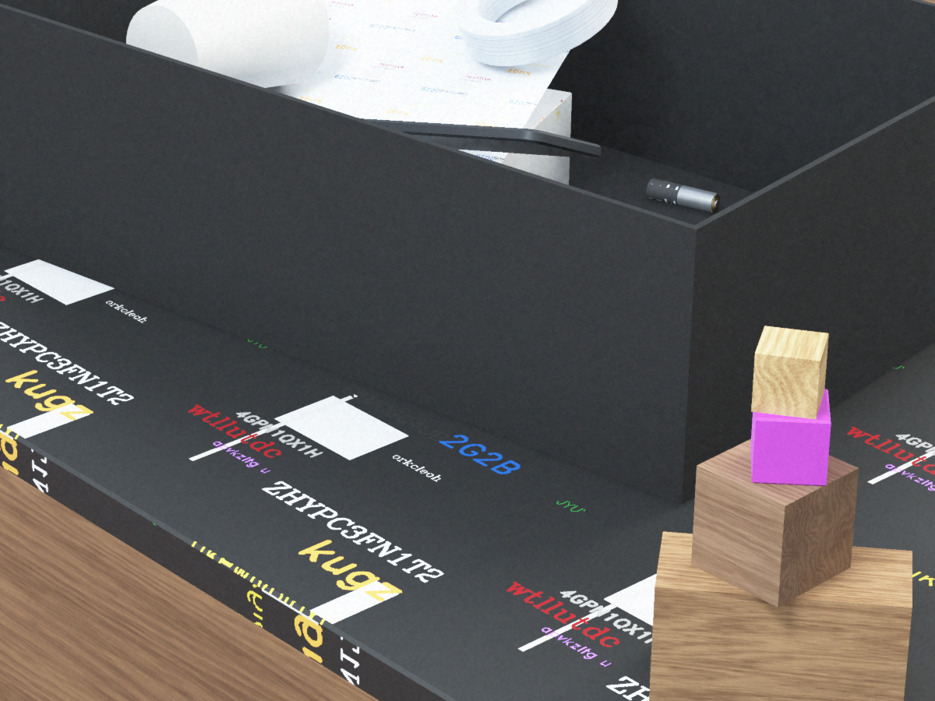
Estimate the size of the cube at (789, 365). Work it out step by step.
True span ~ 4.3 cm
Opposite edges: (784, 415), (794, 330)
Apparent span = sqrt((794 - 784)**2 + (415 - 330)**2) = 86 px
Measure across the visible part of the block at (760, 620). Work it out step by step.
True span ~ 12.7 cm
Opposite edges: (653, 615), (910, 628)
Apparent span = sqrt((910 - 653)**2 + (628 - 615)**2) = 257 px
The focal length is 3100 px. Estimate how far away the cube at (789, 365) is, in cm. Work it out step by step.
Depth = focal length * true span / apparent span = 3100 * 4.3 / 86 = 155.0 cm
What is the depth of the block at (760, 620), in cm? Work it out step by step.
Depth = focal length * true span / apparent span = 3100 * 12.7 / 257 = 153.2 cm
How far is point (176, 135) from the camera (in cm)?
191.4
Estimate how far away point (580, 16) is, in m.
2.017
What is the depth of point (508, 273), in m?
1.778
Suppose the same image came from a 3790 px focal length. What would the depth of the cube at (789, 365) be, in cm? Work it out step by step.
Depth = focal length * true span / apparent span = 3790 * 4.3 / 86 = 189.5 cm
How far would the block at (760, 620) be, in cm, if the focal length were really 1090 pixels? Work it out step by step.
Depth = focal length * true span / apparent span = 1090 * 12.7 / 257 = 53.9 cm
